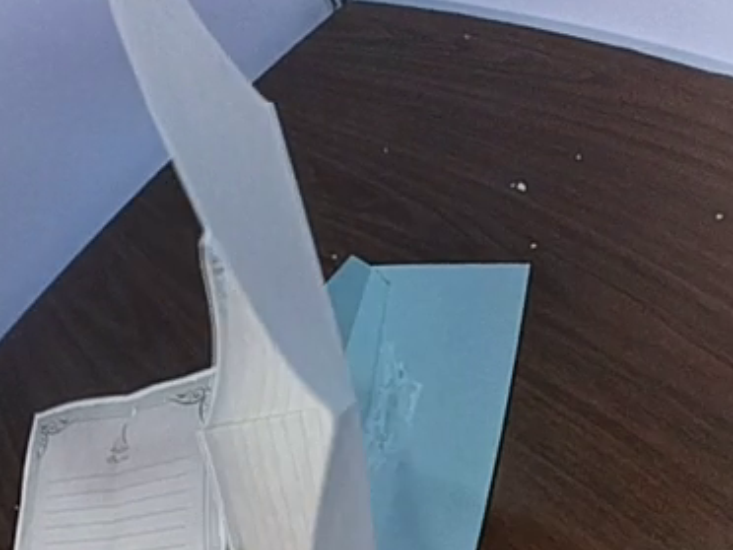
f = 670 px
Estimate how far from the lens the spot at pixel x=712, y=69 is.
46.4 cm or so.
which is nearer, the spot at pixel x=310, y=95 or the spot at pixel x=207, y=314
It's the spot at pixel x=207, y=314.
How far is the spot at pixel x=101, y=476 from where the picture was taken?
Around 43.5 cm.
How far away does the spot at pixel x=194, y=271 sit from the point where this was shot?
It's 53.9 cm away.
